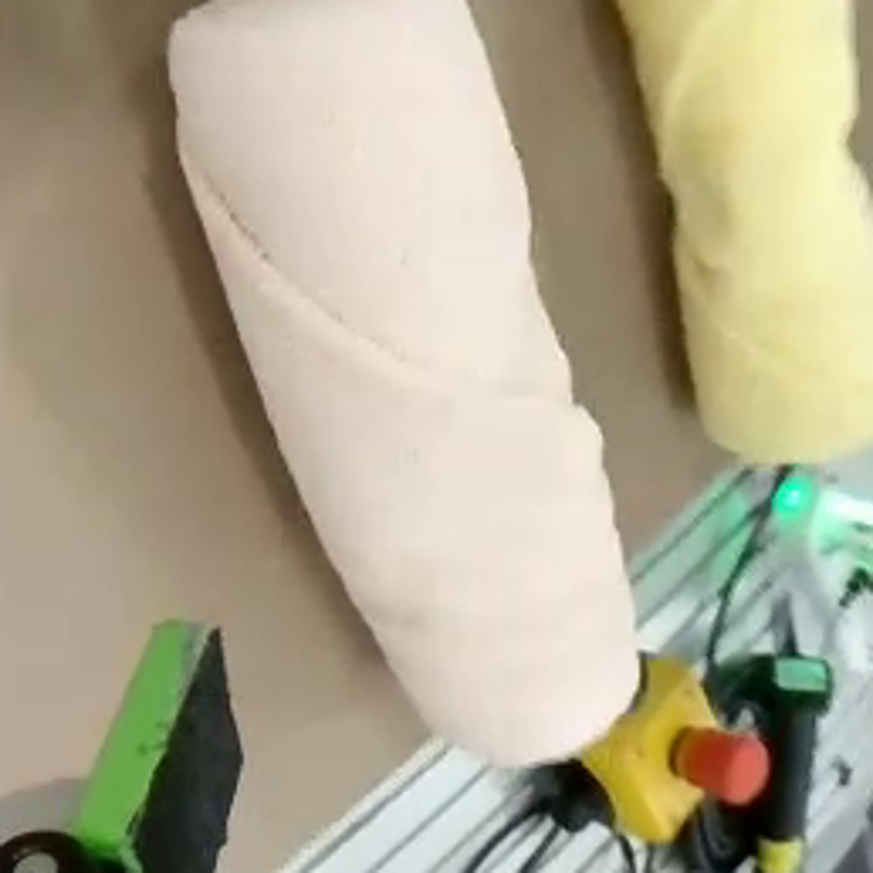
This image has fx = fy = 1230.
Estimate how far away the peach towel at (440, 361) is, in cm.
29.7
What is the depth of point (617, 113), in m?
0.426
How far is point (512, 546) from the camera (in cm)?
30.2
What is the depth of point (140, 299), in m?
0.294
